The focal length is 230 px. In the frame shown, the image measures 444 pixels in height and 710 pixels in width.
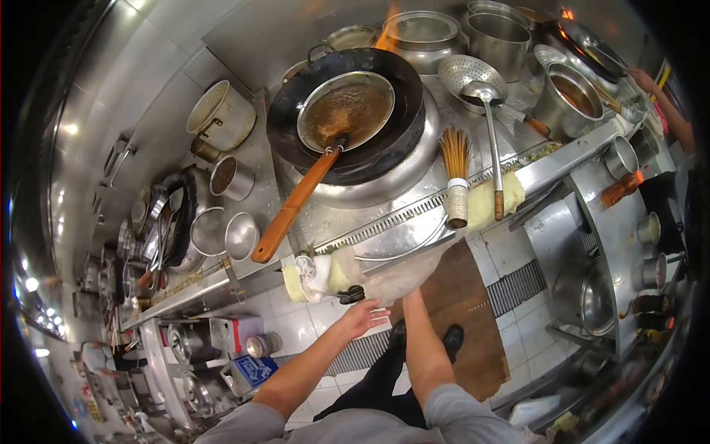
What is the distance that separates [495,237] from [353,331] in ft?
3.784

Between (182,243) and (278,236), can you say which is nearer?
(278,236)

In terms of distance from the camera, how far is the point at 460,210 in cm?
47.7

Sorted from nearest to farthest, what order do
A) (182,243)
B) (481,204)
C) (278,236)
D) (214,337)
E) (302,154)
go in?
(278,236) → (481,204) → (302,154) → (182,243) → (214,337)

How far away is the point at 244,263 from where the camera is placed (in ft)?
2.315

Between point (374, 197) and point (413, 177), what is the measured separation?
5.21 inches

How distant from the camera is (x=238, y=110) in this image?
0.765 metres

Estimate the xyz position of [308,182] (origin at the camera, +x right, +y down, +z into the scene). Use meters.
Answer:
(-0.100, -0.079, 0.445)

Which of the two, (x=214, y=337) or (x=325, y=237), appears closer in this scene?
(x=325, y=237)

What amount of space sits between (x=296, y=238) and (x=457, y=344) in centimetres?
106.3

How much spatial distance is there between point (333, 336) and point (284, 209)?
0.299 m

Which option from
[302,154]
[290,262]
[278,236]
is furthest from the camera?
[290,262]

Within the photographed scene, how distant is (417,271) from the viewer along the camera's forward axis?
59.8 centimetres

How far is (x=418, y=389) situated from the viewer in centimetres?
36.1

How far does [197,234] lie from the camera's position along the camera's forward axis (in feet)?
2.606

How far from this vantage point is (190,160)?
44.30 inches

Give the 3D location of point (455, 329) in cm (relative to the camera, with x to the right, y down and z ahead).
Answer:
(54.8, 60.3, 109.5)

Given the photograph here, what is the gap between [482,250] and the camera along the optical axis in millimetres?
1215

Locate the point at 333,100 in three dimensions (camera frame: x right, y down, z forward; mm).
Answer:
(-77, -369, 618)

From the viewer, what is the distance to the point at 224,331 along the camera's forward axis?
126.5cm

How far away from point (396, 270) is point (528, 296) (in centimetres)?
114.2

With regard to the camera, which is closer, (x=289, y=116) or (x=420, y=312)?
(x=420, y=312)

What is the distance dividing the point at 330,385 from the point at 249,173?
4.820ft
